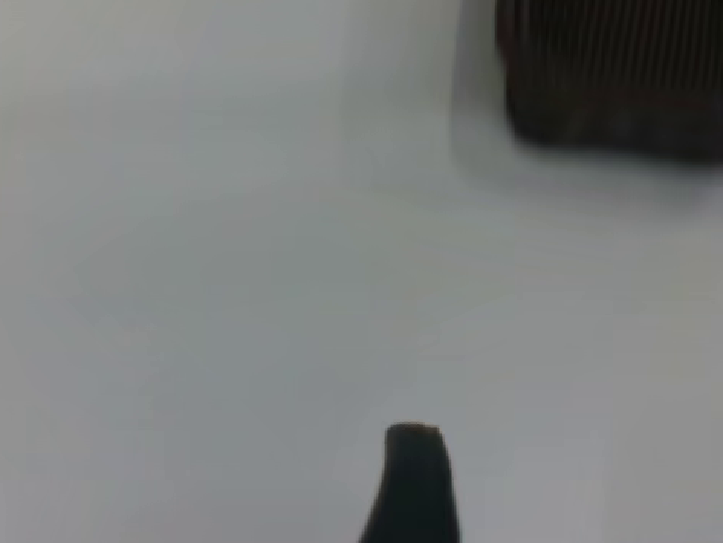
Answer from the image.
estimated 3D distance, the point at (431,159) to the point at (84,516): 268 millimetres.
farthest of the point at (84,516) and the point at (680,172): The point at (680,172).
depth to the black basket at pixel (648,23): 558 millimetres.
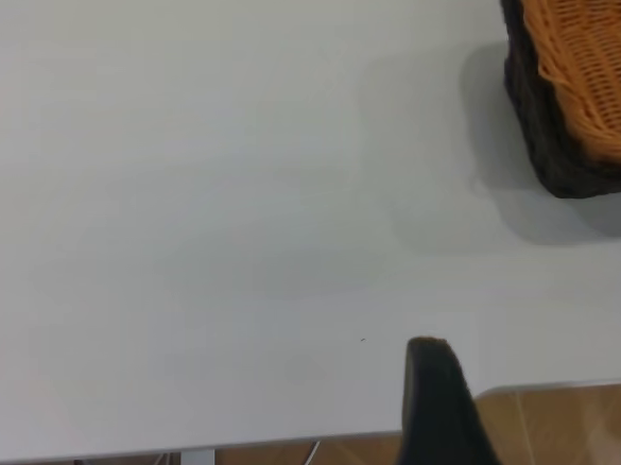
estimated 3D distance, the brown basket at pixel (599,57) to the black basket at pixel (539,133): 94 millimetres.
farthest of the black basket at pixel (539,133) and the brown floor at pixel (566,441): The brown floor.
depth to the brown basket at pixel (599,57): 507 millimetres.
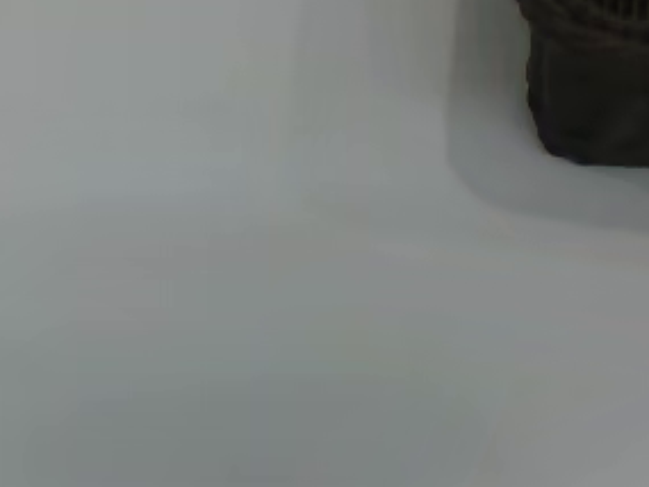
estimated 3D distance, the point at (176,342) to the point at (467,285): 113 millimetres.
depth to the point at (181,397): 507 millimetres.
